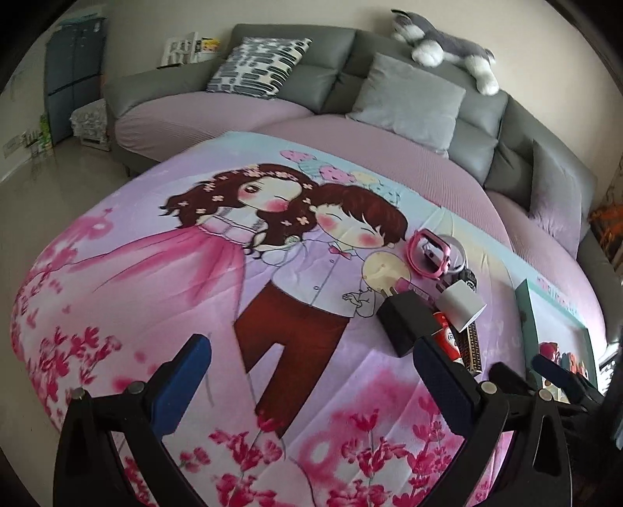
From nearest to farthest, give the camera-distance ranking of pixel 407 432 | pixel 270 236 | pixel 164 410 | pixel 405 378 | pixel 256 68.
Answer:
1. pixel 164 410
2. pixel 407 432
3. pixel 405 378
4. pixel 270 236
5. pixel 256 68

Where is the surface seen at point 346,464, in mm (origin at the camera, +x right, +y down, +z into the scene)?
(25, 136, 124)

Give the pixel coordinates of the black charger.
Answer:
(405, 319)

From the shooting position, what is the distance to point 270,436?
0.427ft

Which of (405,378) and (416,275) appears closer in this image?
(405,378)

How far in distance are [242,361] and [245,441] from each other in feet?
0.20

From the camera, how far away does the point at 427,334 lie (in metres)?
0.18

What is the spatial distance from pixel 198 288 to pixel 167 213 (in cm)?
12.0

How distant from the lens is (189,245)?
8.60 inches

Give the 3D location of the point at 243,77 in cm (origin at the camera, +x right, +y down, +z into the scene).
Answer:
(-28.6, -82.4, 75.7)

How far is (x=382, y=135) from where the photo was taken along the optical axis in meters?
0.67

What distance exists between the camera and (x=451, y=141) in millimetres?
742

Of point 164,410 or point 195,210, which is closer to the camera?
point 164,410

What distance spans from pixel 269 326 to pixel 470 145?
1.06 m

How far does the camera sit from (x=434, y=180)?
1.698 ft

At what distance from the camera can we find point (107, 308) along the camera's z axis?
0.15m

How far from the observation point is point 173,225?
9.08 inches

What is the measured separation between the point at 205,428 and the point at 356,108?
3.133ft
